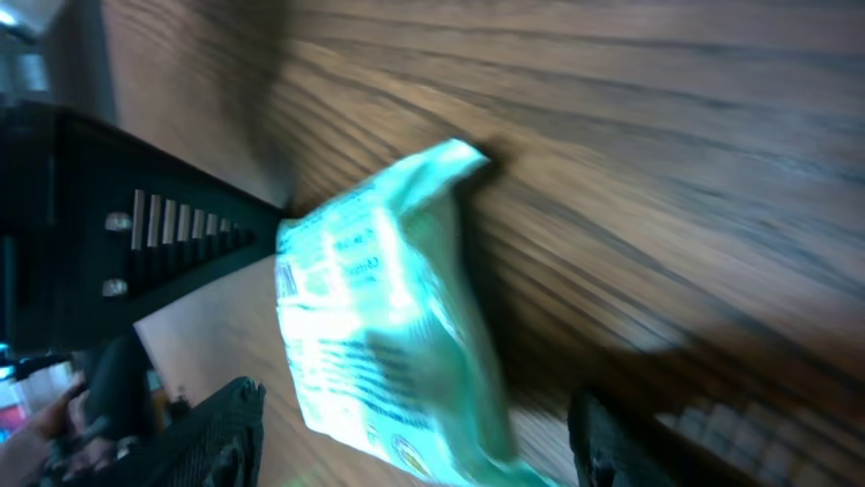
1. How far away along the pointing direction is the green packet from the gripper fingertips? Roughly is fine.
12 mm
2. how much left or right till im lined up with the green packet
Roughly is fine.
Left: 8 mm
